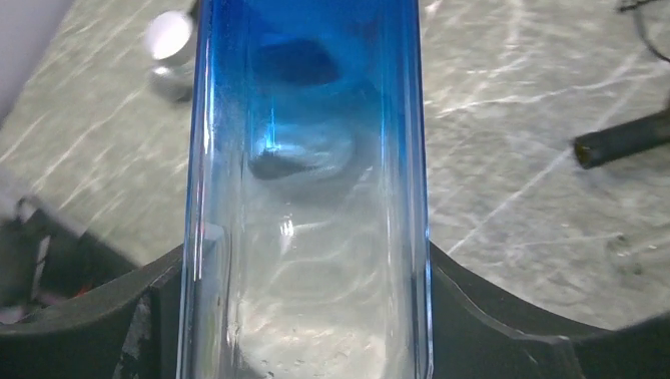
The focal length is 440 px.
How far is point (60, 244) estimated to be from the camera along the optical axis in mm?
484

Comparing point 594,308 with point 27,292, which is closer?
point 594,308

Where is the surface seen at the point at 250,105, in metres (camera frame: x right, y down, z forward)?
(-0.021, -0.021, 0.109)

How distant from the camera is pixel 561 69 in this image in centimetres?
43.8

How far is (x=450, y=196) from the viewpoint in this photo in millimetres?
440

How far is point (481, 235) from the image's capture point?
42.5 centimetres

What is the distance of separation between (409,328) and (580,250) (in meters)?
0.364

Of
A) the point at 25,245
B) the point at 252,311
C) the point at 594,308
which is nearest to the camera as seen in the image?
the point at 252,311

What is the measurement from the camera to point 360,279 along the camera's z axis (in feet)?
0.342

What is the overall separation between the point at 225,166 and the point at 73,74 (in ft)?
2.051

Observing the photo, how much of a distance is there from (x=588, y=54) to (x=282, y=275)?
452 millimetres

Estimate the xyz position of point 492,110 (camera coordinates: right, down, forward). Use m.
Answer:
(0.161, -0.081, 0.447)

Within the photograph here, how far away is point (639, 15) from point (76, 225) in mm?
681

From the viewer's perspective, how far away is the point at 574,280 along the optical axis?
397 mm

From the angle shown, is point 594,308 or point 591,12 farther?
point 591,12

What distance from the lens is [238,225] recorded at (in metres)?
0.106

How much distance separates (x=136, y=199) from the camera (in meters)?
0.535

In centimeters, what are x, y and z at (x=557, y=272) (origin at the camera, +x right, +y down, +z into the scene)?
(20.5, 7.6, 40.2)

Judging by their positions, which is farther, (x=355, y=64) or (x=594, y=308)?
(x=594, y=308)

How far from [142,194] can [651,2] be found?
0.594 meters

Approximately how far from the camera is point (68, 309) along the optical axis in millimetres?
80

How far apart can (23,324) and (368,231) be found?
0.070 metres

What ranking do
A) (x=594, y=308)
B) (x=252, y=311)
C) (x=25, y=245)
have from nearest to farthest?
(x=252, y=311) → (x=594, y=308) → (x=25, y=245)
